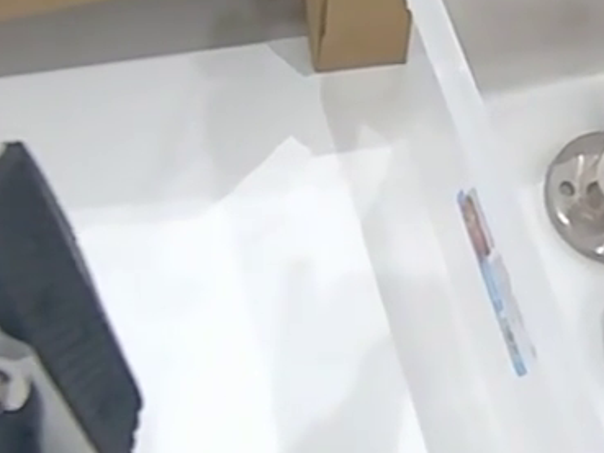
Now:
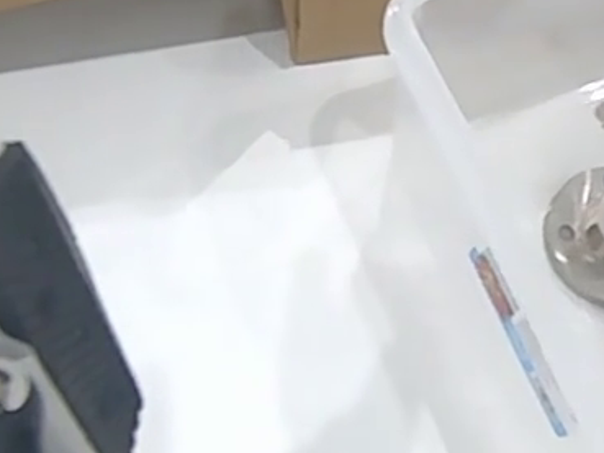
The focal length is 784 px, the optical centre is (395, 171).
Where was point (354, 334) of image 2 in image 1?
[375, 335]
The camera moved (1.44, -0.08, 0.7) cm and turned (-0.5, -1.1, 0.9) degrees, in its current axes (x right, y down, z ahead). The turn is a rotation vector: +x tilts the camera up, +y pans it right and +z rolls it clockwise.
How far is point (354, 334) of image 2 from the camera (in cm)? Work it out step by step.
Same point in image 1: (375, 335)
Lens distortion: small
Without the rotation = (375, 335) rotated by (0.5, 1.1, -0.9) degrees = (393, 328)
Disparity in x = 393 − 354 = 39 px
Pixels from centre = 393 − 395 = -2 px
Depth = (focal length × move right − pixels from centre × move ahead) ÷ disparity = (784 × 1.44 − (-2) × 0.7) ÷ 39 = (1128.96 − (-1.4)) ÷ 39 = 1130.36 ÷ 39 = 29.0 cm
